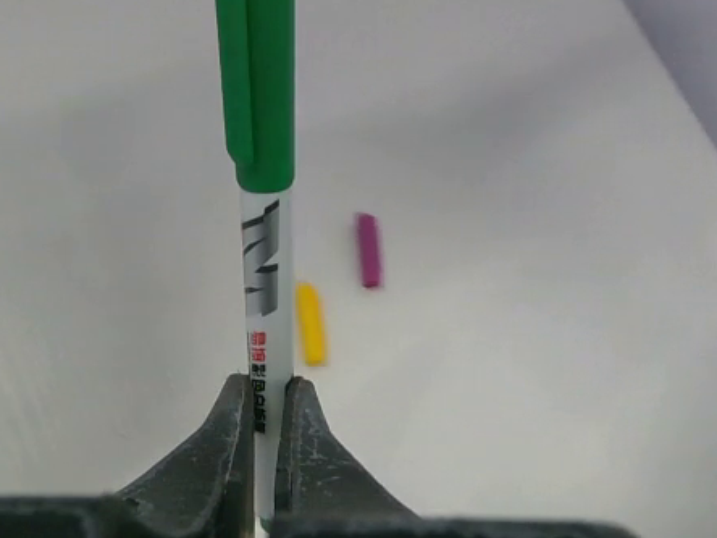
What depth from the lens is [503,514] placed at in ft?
1.112

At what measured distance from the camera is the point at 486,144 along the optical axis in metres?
0.443

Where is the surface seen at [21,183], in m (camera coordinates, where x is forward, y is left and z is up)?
(0.288, 0.159, 0.041)

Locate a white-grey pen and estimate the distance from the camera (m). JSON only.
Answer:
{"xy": [268, 275], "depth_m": 0.125}

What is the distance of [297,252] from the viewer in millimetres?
343

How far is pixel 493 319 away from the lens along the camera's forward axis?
15.26 inches

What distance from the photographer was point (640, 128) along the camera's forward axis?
531mm

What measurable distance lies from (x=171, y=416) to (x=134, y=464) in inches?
1.06

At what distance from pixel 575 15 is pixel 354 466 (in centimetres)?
54.4

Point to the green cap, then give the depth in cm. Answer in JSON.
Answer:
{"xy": [255, 57], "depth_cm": 10.1}

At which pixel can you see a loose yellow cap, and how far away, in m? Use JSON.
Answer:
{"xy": [309, 323], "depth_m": 0.321}

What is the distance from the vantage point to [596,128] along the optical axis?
505 millimetres

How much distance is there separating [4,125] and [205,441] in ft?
0.861

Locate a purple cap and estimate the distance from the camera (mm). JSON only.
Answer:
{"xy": [367, 251], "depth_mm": 355}

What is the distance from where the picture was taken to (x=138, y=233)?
0.305 meters

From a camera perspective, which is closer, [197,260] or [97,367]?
[97,367]

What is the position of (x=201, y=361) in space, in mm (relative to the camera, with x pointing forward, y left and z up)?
(295, 75, -44)

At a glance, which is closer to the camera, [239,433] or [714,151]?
[239,433]

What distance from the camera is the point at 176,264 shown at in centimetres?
30.8

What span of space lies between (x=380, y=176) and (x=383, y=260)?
0.183 ft

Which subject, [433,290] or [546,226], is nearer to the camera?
[433,290]
